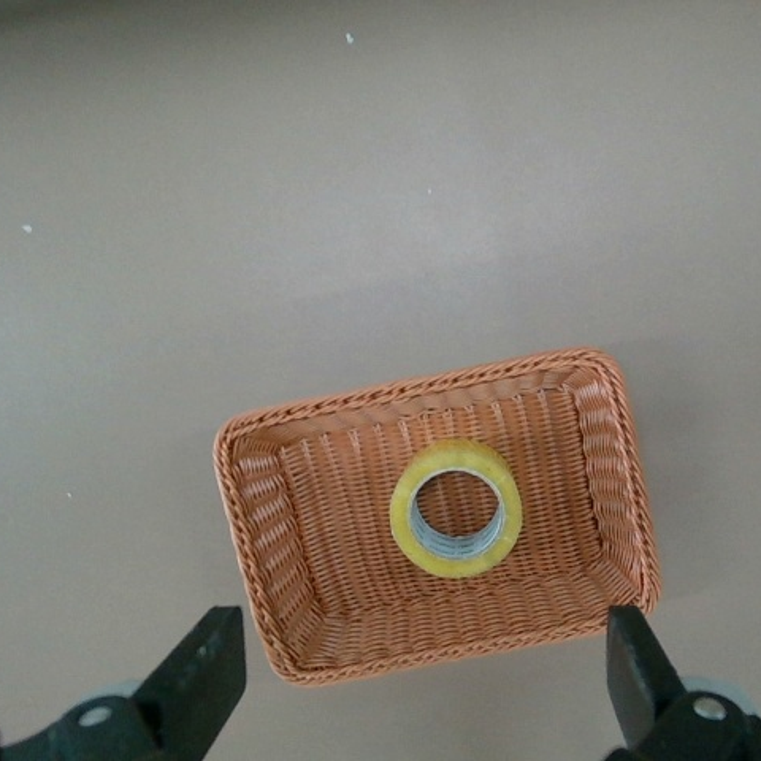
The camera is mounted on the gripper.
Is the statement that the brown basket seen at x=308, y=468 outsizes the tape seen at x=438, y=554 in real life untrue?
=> no
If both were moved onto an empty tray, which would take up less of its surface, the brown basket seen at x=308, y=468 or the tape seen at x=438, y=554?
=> the tape
